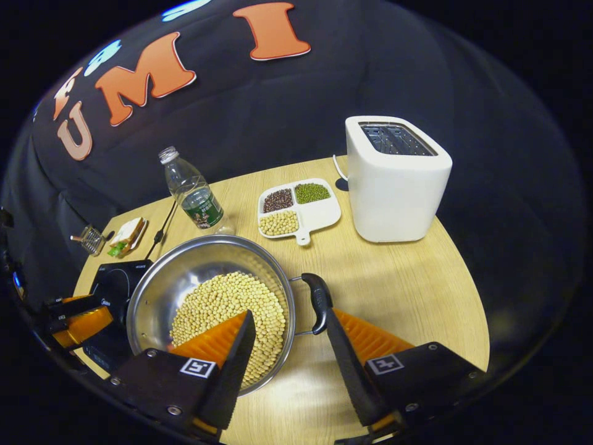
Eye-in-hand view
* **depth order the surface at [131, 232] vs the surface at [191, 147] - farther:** the surface at [191, 147]
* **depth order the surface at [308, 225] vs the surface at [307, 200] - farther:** the surface at [307, 200]
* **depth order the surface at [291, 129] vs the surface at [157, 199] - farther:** the surface at [157, 199]
